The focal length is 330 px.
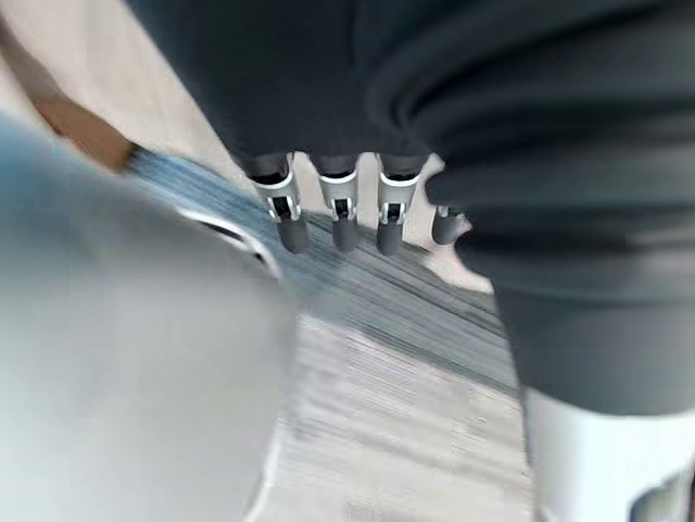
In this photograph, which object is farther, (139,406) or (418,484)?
(418,484)

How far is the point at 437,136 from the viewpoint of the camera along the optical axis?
0.212ft

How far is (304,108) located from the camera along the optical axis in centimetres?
7.6

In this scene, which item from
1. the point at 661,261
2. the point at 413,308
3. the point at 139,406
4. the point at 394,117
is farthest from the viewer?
the point at 413,308

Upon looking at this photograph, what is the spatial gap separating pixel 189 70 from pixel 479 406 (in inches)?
32.77

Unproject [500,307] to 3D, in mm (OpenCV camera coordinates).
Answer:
(32, 8, 73)

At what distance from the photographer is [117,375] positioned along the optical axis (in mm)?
103

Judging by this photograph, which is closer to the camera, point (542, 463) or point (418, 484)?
point (542, 463)

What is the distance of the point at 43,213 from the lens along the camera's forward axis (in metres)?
0.095

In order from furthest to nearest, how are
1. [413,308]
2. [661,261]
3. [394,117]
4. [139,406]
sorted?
[413,308]
[139,406]
[394,117]
[661,261]

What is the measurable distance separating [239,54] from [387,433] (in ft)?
2.427

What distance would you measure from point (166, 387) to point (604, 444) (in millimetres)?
127

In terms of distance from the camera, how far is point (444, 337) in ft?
2.372

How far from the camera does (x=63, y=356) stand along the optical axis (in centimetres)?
9.0

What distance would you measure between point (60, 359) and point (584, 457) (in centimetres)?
13.1

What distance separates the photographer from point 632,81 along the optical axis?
41 mm

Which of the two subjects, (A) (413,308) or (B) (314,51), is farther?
(A) (413,308)

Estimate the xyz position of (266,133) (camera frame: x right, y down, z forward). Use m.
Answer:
(-0.023, -0.036, 0.085)

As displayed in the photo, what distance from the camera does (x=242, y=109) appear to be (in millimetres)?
78

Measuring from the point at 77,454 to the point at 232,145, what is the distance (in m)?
0.098

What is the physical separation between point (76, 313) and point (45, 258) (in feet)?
0.057

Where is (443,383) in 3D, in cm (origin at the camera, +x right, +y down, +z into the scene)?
(19.2, 24.7, 72.6)

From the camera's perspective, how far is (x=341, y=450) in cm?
66.6
